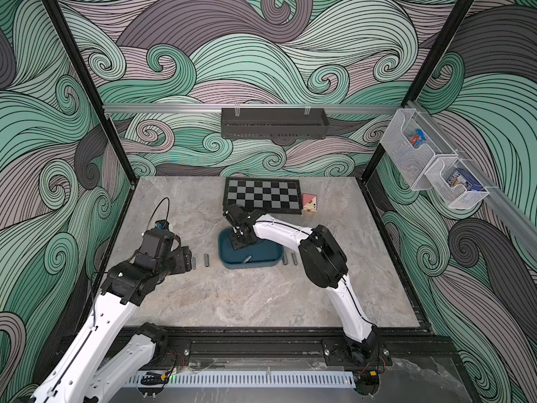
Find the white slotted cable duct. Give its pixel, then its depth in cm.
(295, 378), 71.2 cm
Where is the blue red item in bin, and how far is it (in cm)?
(418, 136), 84.5 cm
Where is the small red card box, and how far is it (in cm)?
(309, 201), 111.9 cm
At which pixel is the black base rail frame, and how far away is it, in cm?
(407, 347), 77.0 cm
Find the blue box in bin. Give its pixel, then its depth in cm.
(466, 179), 65.6 cm
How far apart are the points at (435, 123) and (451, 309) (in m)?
0.605
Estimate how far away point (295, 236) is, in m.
0.612
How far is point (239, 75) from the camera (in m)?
0.895
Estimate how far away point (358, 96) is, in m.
0.953
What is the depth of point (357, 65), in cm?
86.5
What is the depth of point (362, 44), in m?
0.817
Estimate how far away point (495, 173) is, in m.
0.641
